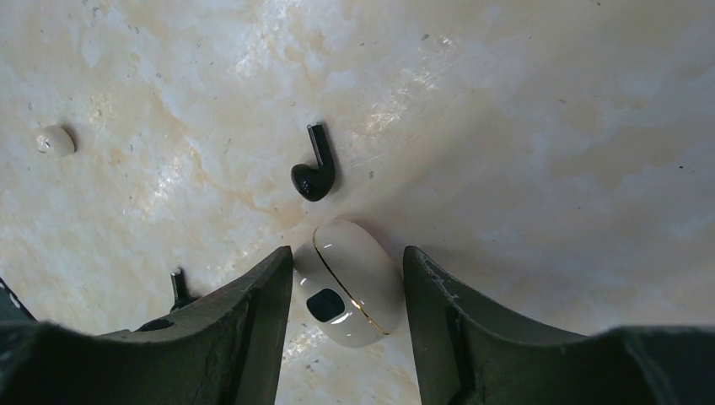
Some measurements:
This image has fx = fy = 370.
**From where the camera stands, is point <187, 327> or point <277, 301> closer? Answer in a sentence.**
That would be point <187, 327>.

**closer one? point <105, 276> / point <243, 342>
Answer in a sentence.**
Point <243, 342> is closer to the camera.

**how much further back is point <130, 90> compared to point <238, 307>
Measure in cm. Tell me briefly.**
Close to 9.9 cm.

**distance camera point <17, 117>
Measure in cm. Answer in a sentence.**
It's roughly 22.7 cm from the lens.

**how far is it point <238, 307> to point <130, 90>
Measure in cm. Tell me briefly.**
Estimated: 15.6 cm.

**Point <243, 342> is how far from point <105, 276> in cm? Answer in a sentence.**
They're about 22.0 cm apart.

